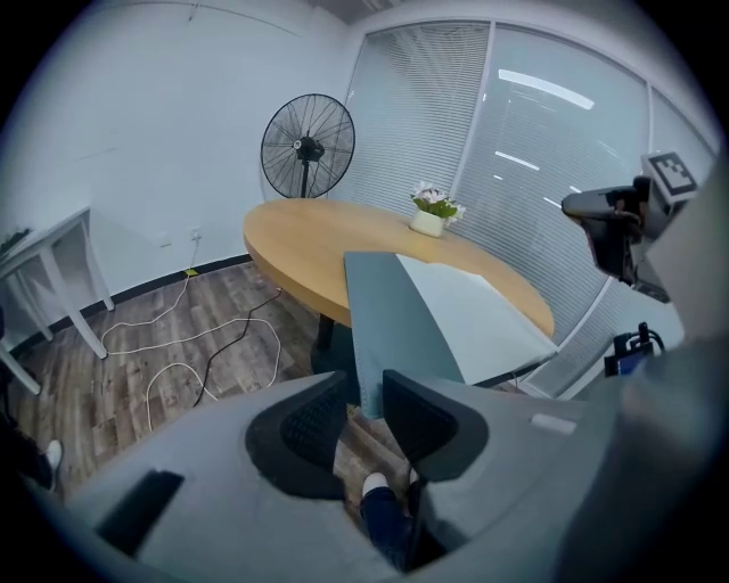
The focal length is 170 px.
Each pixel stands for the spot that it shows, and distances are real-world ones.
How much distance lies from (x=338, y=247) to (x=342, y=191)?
1.331 m

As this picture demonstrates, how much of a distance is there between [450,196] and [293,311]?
49.52 inches

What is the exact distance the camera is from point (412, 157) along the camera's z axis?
945mm

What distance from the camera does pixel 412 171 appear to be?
981 mm

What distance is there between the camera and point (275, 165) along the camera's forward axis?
0.988 meters

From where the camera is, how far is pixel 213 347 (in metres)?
0.741

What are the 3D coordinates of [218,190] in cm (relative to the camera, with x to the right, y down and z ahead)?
(-106.8, -71.4, 92.8)

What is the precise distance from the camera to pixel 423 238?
52.3 centimetres

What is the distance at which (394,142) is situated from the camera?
96.9 centimetres

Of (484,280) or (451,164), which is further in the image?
(451,164)

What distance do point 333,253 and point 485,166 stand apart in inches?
42.39

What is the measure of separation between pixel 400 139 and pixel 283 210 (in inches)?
41.32

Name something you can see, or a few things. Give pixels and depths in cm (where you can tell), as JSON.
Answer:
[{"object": "grey-blue cover", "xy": [393, 325]}, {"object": "black fan", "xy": [308, 142], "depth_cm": 94.0}]

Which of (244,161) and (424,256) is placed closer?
(424,256)

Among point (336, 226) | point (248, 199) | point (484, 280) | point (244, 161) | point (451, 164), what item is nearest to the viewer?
point (484, 280)

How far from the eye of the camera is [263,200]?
1.244 metres

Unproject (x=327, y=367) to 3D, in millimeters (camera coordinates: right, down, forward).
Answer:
(-193, 410, 836)

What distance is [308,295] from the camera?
17.4cm
